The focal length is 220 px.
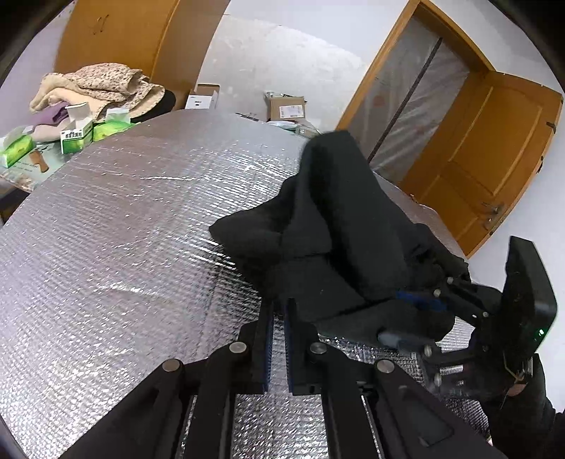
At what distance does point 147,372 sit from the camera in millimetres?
95

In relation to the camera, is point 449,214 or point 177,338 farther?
point 449,214

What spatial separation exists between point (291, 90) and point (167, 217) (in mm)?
1277

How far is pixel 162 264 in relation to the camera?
0.148m

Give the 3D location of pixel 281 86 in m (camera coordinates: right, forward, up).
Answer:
(0.011, 1.038, 0.965)

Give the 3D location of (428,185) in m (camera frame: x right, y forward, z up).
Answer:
(1.119, 1.319, 0.471)

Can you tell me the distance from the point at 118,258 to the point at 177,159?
0.172 meters

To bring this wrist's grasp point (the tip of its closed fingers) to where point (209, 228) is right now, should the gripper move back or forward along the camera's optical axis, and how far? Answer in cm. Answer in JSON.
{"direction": "forward", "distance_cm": 5.8}

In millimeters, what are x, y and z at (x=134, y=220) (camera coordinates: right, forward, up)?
(-131, 163, 25)

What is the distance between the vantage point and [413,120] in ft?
4.240

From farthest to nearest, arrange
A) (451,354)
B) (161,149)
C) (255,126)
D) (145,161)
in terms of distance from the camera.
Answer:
(255,126), (161,149), (145,161), (451,354)

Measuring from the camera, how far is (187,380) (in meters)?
0.064

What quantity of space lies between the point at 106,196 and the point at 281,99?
1170mm

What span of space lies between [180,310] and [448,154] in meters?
1.797

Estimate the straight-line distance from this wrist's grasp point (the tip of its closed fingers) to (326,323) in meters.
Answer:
0.050

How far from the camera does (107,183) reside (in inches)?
6.96

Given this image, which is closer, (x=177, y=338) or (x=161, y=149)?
(x=177, y=338)

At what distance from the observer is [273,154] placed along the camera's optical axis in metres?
0.362

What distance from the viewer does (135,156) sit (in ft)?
0.738

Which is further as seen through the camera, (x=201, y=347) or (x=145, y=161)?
(x=145, y=161)

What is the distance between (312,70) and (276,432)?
1451 millimetres

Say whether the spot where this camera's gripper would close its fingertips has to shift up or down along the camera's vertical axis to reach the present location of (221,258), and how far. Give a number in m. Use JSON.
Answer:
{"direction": "up", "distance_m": 0.026}

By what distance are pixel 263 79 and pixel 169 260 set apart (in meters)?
1.327

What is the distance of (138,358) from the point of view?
0.098 meters

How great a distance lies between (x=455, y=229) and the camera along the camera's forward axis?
983 mm

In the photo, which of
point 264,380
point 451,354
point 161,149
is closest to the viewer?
point 264,380

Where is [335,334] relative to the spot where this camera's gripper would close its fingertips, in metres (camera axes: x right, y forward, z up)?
(0.044, 0.030, -0.035)
